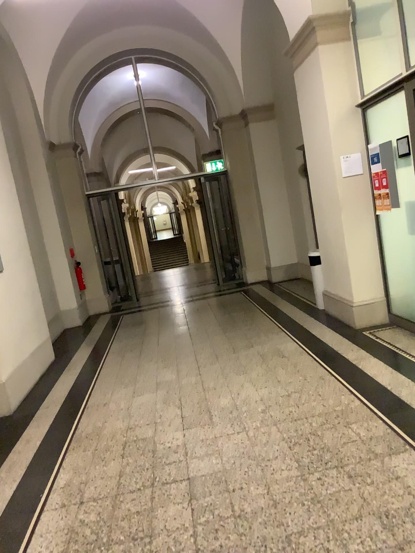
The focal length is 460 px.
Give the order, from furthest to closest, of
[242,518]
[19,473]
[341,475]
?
[19,473]
[341,475]
[242,518]

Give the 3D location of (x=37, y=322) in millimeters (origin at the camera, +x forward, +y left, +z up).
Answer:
(4984, 1839, -557)

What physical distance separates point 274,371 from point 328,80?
2832mm

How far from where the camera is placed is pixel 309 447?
263cm

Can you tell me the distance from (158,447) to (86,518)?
2.26 feet

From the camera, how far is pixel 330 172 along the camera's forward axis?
4.61m

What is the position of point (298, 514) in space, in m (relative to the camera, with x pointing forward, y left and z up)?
(2.10, -0.42, -1.11)

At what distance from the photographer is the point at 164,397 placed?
375 cm

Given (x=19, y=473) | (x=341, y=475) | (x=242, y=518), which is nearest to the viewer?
(x=242, y=518)

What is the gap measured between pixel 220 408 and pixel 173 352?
1669mm

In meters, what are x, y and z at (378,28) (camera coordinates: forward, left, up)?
(4.28, -1.60, 2.26)

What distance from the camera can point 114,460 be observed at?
289cm

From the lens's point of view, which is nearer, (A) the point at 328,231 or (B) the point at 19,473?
(B) the point at 19,473

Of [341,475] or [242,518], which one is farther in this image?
[341,475]

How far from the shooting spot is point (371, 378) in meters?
3.41

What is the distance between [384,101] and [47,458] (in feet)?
12.6

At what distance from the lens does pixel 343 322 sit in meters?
4.95

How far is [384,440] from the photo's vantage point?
8.42 ft

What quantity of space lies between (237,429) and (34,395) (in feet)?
7.33

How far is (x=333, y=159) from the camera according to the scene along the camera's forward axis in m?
4.57

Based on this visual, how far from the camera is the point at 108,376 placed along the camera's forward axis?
4508 mm

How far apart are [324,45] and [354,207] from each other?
1.57 meters
